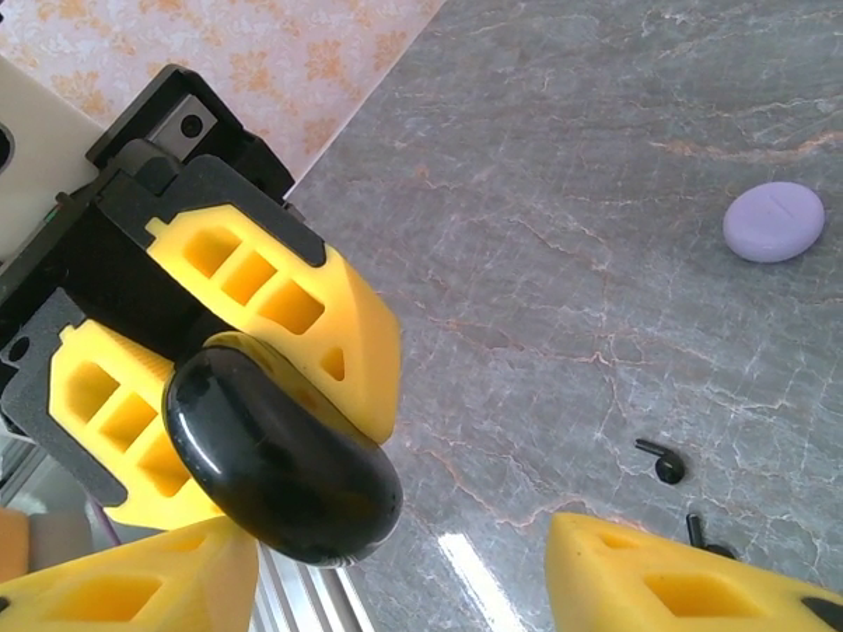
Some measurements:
How much lateral travel brings the tool tip in line with the closed round lavender case at (775, 222)? 0.214 m to the right
Robot self-check: advance 0.13 m in gripper direction; still short of the closed round lavender case at (775, 222)? yes
Under 0.17 m from my fingertips to the black earbud at (661, 463)? no
